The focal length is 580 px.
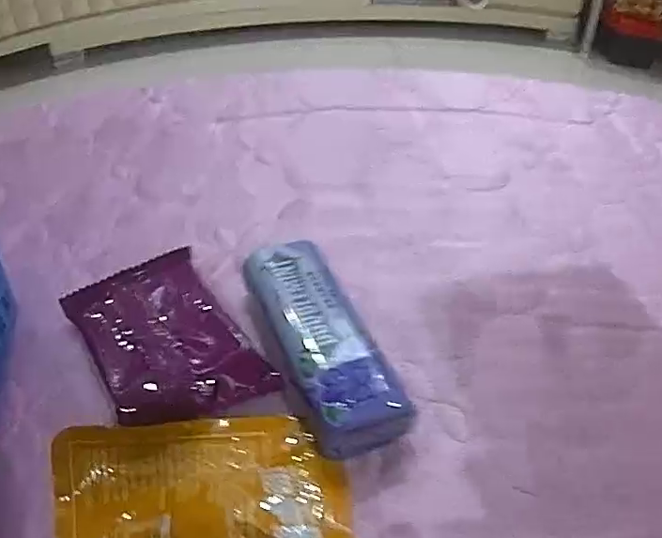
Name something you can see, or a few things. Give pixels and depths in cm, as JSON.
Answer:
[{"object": "purple foil packet", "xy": [166, 343], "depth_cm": 18.5}, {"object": "pink bedspread", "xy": [537, 239], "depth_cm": 23.9}, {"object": "lavender pack", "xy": [326, 352], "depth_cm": 16.7}, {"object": "orange pouch", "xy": [199, 516], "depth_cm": 14.3}]

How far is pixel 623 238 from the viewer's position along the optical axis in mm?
246

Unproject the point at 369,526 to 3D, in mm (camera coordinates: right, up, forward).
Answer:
(11, -72, 151)

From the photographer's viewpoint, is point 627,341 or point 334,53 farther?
point 334,53

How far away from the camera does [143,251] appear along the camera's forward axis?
22.9 cm

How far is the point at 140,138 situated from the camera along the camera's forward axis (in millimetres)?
291

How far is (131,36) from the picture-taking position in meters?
1.335

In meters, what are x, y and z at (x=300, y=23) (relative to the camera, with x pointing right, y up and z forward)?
(-0.072, 0.666, 1.440)

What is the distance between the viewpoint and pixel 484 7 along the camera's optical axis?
138.5 cm

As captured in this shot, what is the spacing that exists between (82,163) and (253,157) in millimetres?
90

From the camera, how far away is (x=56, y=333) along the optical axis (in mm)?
199

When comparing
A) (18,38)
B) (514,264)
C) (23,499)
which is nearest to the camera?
(23,499)

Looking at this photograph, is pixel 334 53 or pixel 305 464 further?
pixel 334 53

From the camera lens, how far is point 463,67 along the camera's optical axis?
129.6 cm

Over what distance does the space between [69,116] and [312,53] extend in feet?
3.562

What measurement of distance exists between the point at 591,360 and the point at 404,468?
0.280 ft

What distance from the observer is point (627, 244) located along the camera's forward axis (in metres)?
0.243

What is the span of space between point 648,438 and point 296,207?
6.57 inches
